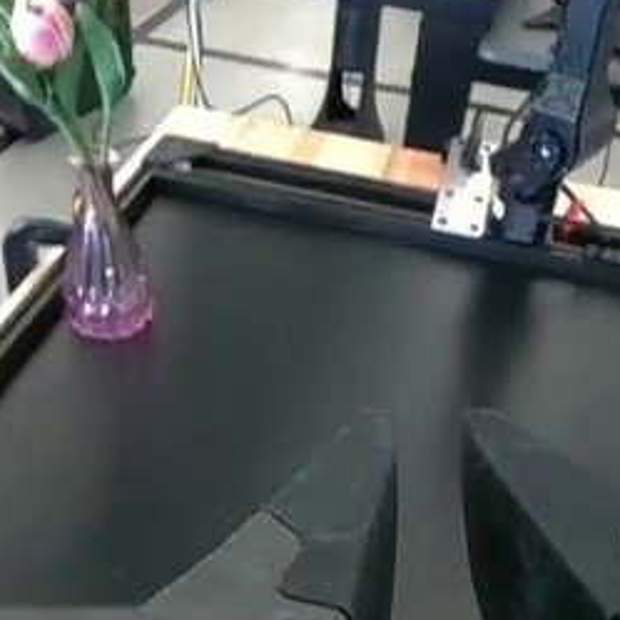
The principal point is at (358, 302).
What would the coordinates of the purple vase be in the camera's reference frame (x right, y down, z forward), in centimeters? [-18.9, -2.7, 60.2]
